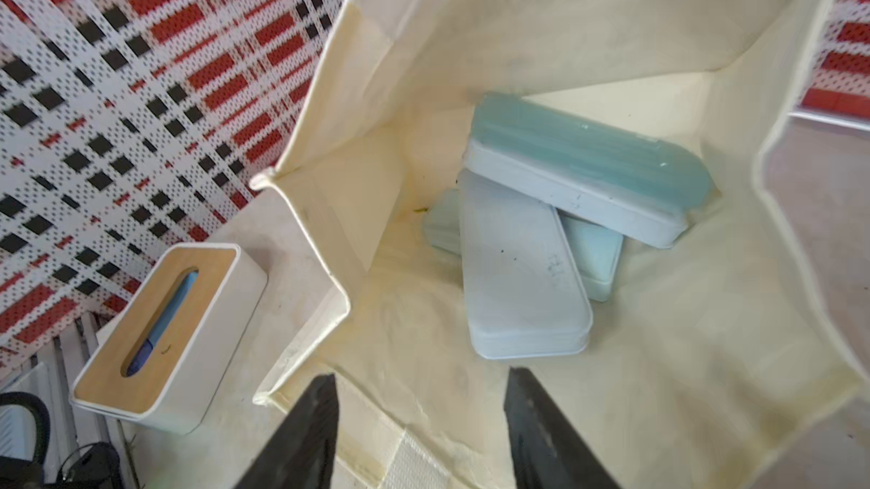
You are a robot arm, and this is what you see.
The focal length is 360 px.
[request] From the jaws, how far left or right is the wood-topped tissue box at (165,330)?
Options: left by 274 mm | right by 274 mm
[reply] left by 274 mm
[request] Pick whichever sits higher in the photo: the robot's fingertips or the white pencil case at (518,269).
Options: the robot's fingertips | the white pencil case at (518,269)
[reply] the white pencil case at (518,269)
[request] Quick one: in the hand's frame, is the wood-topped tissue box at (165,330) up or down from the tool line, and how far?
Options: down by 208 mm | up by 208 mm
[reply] down by 208 mm
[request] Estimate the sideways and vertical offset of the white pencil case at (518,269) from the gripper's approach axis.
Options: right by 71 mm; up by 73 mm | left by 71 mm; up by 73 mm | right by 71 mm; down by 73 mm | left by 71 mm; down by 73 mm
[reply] right by 71 mm; down by 73 mm
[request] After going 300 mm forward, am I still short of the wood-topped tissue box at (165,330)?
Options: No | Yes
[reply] No
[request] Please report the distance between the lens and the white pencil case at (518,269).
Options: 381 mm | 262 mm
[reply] 262 mm
